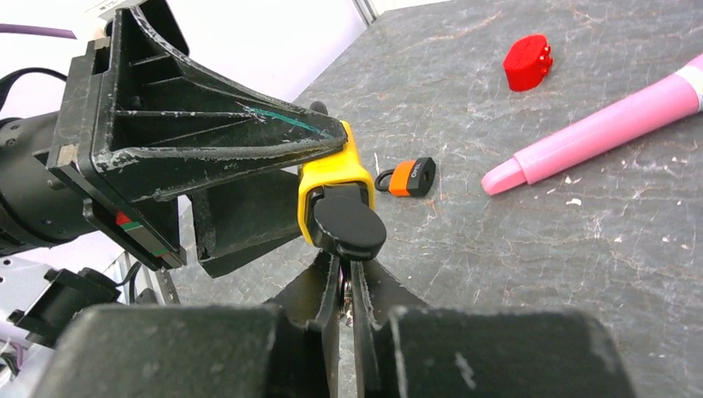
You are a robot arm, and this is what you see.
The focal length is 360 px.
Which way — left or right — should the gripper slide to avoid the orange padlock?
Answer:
left
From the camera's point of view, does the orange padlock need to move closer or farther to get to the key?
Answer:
closer
